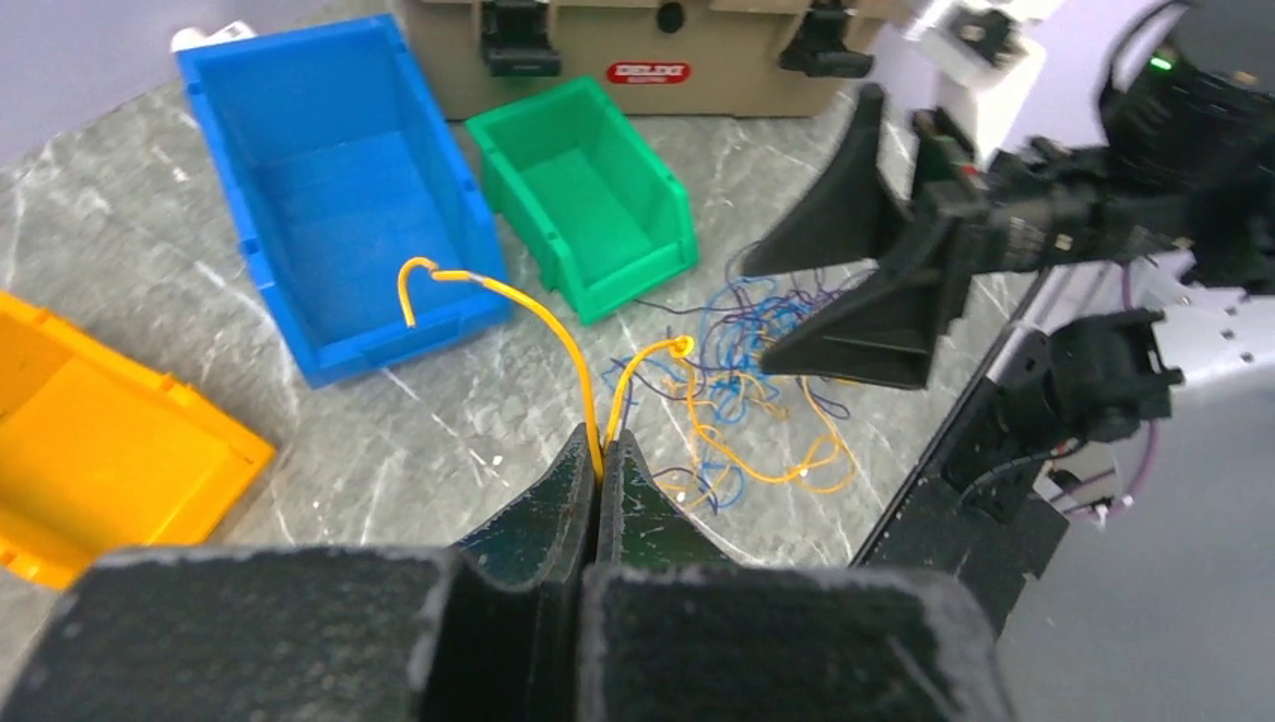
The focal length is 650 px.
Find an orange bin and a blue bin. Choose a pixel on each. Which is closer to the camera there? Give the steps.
Orange bin: pixel (130, 465), depth ≈ 43.6 cm
Blue bin: pixel (348, 181), depth ≈ 55.2 cm
Comparison: 43.6 < 55.2
Closer to the camera: orange bin
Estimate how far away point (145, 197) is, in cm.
51.7
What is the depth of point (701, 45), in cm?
56.2
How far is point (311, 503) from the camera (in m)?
0.45
